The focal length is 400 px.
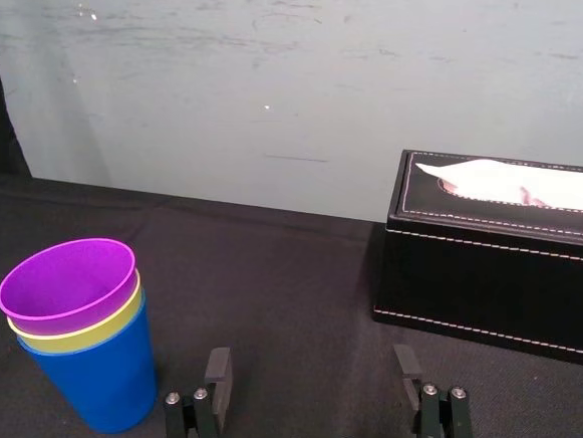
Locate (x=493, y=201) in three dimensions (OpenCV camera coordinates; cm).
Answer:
(14.0, -1.2, 27.5)

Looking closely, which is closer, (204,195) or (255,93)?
(255,93)

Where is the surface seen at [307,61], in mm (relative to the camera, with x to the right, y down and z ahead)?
(25, -245, 624)

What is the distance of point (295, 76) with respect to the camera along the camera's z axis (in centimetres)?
64.1

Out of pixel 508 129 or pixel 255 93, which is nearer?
pixel 508 129

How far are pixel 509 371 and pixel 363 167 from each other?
18.02 inches

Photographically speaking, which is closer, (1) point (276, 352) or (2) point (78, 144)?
(1) point (276, 352)

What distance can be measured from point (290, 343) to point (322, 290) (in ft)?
0.210

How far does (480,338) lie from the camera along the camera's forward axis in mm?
286

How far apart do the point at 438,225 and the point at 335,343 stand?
113 millimetres

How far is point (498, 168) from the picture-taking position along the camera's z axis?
0.301 meters

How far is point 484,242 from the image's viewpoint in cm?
24.9

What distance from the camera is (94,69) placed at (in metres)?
0.746

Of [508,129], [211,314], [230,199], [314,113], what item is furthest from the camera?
[230,199]

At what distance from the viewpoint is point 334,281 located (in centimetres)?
35.0

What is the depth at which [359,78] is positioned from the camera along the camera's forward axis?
2.011ft

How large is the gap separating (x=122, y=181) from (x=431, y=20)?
2.213 ft

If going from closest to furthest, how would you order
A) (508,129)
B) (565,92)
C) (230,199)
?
1. (565,92)
2. (508,129)
3. (230,199)

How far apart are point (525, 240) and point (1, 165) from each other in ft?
2.804

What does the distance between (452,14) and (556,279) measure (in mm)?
428

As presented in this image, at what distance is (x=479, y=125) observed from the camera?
593 mm

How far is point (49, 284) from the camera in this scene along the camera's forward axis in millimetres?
212

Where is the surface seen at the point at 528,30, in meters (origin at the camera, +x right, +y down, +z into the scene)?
(0.307, -0.244, 0.520)
